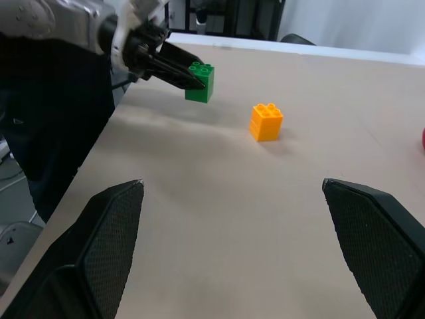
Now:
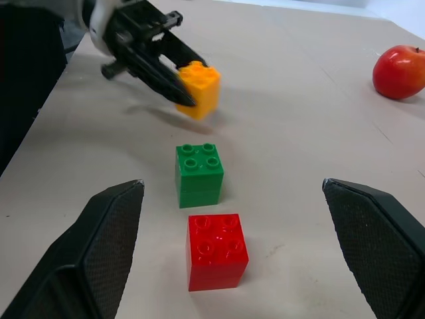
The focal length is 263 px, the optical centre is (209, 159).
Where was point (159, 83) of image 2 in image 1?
moved
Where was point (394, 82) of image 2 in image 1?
out of view
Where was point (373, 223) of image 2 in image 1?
on the gripper
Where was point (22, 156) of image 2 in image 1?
hidden
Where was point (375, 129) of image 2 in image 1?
out of view
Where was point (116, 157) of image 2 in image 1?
[172, 219]
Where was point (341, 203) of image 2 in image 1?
on the gripper
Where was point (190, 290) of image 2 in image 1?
out of view
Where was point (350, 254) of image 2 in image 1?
on the gripper
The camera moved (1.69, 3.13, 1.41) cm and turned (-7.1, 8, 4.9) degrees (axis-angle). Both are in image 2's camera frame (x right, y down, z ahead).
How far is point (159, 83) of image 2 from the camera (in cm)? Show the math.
Same point in image 1: it moved, so can't triangulate
Estimated depth ≈ 22.7 cm
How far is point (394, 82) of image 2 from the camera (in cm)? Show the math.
Same point in image 1: out of view, so can't triangulate
Estimated depth ≈ 36.0 cm
